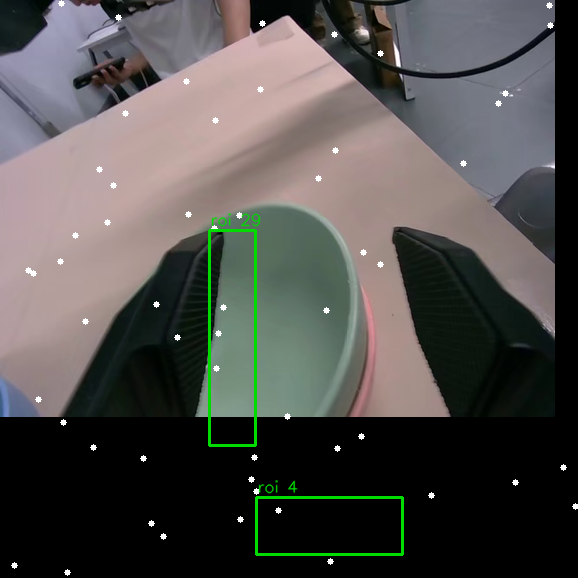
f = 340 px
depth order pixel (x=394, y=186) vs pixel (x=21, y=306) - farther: Pixel (x=21, y=306).
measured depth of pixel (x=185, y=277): 7.0 centimeters.
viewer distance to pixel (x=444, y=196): 24.1 centimeters.
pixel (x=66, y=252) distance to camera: 38.2 centimeters.
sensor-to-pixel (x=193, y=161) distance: 40.2 centimeters.
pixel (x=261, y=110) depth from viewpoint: 42.0 centimeters.
